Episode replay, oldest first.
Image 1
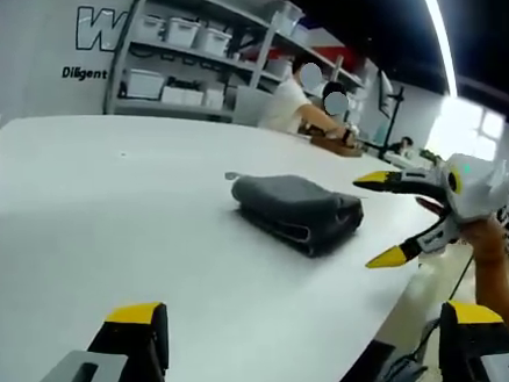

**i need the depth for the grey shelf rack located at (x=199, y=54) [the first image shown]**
I'd say 2.048 meters.

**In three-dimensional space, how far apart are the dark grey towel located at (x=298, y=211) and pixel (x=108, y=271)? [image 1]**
Close to 0.254 meters.

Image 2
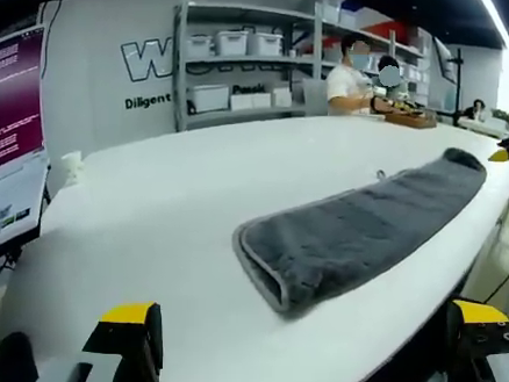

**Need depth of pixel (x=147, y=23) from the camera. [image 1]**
Somewhere near 1.723 meters.

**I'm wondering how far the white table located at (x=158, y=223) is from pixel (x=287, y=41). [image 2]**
Roughly 3.280 meters in a straight line.

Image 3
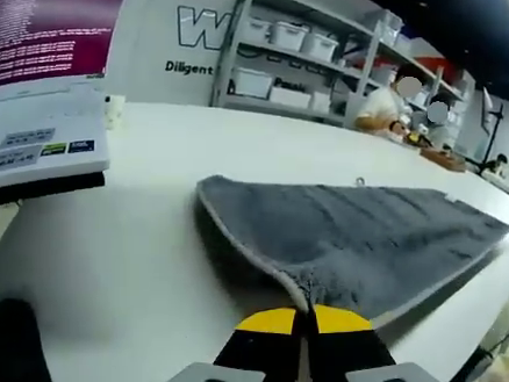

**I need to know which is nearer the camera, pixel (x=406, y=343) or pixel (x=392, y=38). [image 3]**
Pixel (x=406, y=343), it seems.

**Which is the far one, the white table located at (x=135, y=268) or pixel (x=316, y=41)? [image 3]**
I'd go with pixel (x=316, y=41).

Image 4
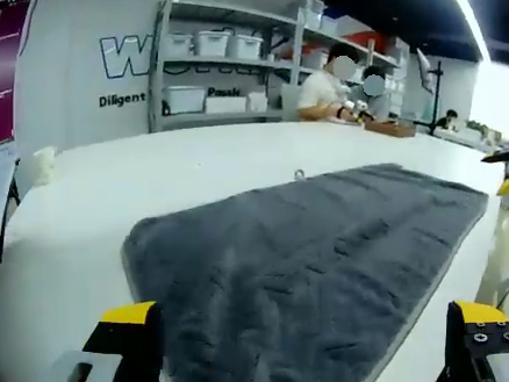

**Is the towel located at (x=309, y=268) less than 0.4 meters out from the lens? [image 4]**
Yes.

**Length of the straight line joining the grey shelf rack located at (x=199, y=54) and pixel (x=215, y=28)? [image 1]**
It comes to 0.919 meters.

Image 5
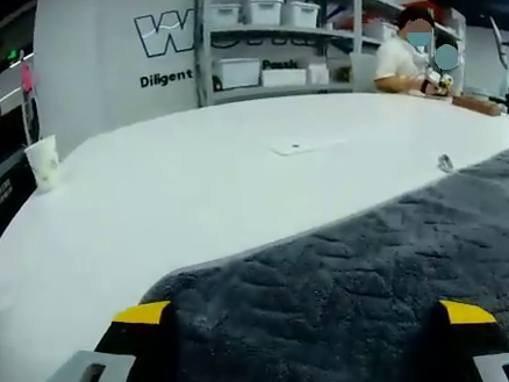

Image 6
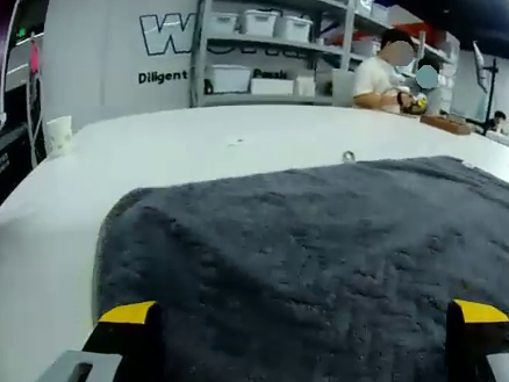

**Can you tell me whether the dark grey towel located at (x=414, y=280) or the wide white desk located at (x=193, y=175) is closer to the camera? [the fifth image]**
The nearer one is the dark grey towel.

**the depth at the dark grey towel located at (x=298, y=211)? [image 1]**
Roughly 0.336 meters.

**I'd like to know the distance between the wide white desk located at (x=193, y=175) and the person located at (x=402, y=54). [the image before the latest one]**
The distance is about 1.482 meters.

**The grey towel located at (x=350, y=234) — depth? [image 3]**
Its depth is about 0.297 meters.

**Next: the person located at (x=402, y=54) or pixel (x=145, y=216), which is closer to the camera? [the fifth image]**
Going with pixel (x=145, y=216).

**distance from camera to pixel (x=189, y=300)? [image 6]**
Estimated at 0.145 meters.

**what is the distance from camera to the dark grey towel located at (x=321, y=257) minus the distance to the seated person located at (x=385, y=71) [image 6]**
Just about -1.151 meters.

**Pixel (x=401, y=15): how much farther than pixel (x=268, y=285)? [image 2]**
Pixel (x=401, y=15) is 3.061 meters farther back.

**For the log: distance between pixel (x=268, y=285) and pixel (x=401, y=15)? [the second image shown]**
Looks like 5.471 meters.

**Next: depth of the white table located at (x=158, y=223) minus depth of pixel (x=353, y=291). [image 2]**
The white table located at (x=158, y=223) sits 0.156 meters further back.

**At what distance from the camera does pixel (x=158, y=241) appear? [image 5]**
It's 0.185 meters away.

